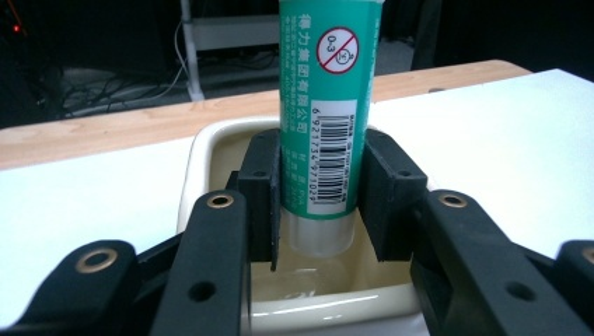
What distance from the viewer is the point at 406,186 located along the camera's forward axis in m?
0.07

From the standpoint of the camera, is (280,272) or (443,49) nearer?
(280,272)

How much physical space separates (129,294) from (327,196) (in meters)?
0.05

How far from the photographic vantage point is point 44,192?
0.717 feet

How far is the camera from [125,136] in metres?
0.30

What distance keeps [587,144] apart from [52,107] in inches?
66.79

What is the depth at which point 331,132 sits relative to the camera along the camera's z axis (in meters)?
0.08

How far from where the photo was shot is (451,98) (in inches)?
15.62

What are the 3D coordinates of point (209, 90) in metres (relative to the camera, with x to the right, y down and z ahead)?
(-0.479, -0.429, 1.685)

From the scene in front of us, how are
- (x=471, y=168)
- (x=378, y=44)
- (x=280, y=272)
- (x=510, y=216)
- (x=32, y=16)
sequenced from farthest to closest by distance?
(x=378, y=44), (x=32, y=16), (x=471, y=168), (x=510, y=216), (x=280, y=272)

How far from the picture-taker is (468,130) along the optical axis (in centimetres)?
33.7

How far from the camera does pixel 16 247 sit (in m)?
0.18

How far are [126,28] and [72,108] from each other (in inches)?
18.30

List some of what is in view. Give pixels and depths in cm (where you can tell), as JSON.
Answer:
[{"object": "cream cup", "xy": [210, 150]}, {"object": "glue stick", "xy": [325, 119], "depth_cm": 7.5}]

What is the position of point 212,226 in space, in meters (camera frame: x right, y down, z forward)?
(-0.017, 0.012, 0.063)

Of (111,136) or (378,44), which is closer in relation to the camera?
(111,136)

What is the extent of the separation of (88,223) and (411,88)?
1.392 ft

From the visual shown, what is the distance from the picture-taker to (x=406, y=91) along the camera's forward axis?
43.8cm
